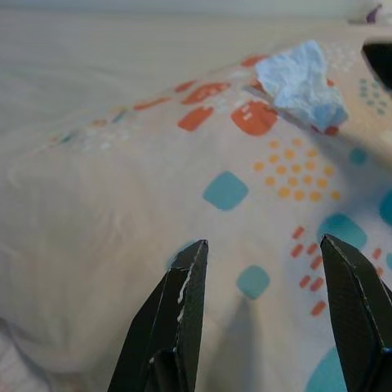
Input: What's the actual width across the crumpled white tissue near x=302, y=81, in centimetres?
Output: 4.1 cm.
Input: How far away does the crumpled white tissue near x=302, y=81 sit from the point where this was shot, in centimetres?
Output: 24.2 cm.
